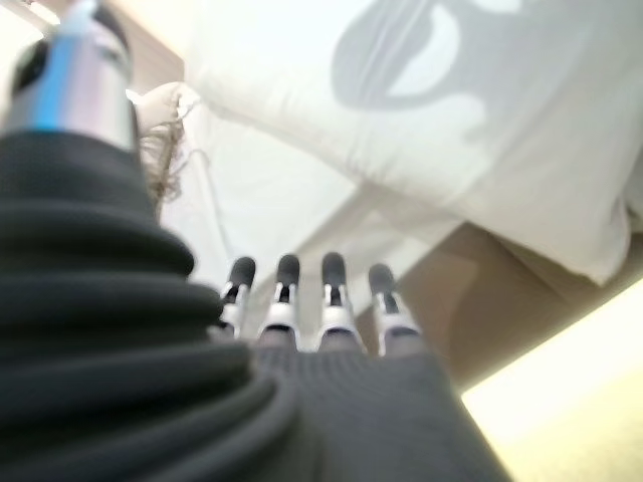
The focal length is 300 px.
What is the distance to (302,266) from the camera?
46.6cm

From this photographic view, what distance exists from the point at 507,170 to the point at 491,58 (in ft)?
0.320

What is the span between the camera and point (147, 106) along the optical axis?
1482mm

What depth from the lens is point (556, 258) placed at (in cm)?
30.6

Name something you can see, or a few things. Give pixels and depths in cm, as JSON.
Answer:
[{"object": "duvet", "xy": [481, 130], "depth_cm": 27.1}]

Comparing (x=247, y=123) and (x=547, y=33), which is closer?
(x=547, y=33)

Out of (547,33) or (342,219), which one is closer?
(547,33)

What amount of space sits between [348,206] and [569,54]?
0.257 m

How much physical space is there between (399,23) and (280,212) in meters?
0.267

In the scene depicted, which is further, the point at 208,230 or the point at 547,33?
the point at 208,230

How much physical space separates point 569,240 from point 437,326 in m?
0.182

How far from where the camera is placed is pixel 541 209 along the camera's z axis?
0.270 meters

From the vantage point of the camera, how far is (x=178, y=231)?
71.4 centimetres

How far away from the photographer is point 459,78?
275 millimetres

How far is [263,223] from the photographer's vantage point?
48.1 cm

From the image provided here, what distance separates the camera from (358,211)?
0.428 m

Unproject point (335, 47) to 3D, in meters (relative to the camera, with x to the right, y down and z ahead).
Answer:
(0.047, -0.230, 0.353)

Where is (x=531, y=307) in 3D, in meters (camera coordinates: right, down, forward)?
(0.282, 0.076, 0.357)
